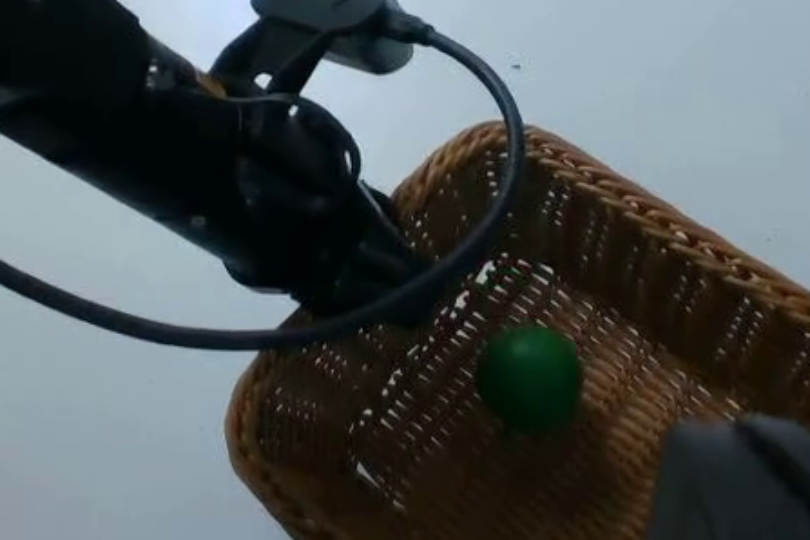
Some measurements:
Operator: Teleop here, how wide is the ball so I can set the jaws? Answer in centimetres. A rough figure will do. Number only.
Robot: 5
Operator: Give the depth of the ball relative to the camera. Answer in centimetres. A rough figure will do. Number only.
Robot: 48
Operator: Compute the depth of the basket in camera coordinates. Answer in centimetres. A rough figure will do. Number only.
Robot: 47
